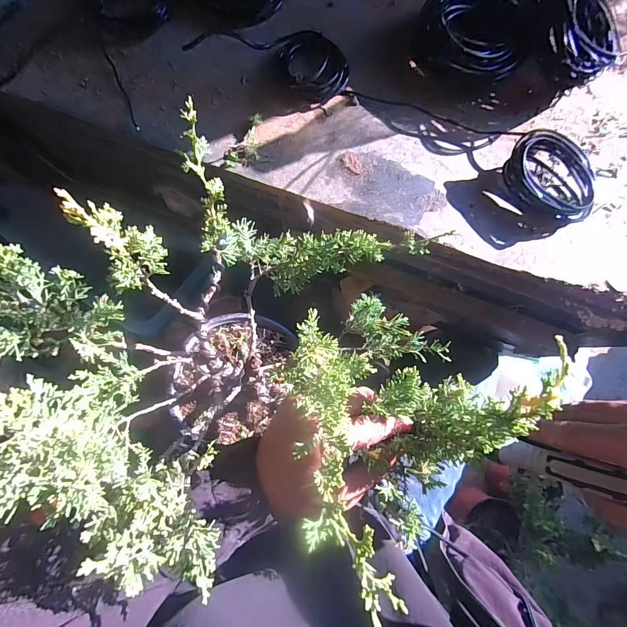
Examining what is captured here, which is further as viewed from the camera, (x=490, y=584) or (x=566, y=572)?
(x=566, y=572)

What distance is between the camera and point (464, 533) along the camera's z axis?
1.506ft

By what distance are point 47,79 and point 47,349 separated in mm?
272

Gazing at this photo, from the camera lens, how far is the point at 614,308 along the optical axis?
0.307 metres

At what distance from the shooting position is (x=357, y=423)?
23.0 centimetres

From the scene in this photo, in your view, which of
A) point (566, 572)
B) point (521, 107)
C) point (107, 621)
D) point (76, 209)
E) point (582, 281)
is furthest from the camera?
point (566, 572)

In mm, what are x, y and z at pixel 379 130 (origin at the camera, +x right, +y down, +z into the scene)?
(66, -181, 326)

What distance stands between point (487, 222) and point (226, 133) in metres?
0.264

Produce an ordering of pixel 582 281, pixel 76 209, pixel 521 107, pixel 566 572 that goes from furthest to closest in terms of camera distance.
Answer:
pixel 566 572 > pixel 521 107 > pixel 582 281 > pixel 76 209

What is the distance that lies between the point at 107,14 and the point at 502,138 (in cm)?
40.8

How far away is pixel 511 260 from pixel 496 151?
11.2 centimetres

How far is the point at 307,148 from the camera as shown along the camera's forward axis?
0.320 metres

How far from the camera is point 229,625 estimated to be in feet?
0.626

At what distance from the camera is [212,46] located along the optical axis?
0.331m

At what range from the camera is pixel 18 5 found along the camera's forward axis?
325 millimetres

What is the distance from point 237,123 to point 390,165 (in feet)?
0.507

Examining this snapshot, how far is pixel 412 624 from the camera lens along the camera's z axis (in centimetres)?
23.0

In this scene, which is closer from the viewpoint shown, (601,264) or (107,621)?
(107,621)

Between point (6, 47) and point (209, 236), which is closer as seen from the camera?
point (209, 236)

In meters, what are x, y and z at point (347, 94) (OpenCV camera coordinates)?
(0.034, -0.219, 0.329)

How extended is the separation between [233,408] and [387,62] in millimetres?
390

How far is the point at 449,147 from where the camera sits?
12.82 inches

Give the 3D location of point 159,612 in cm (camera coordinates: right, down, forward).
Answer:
(-9.9, 19.1, 21.1)
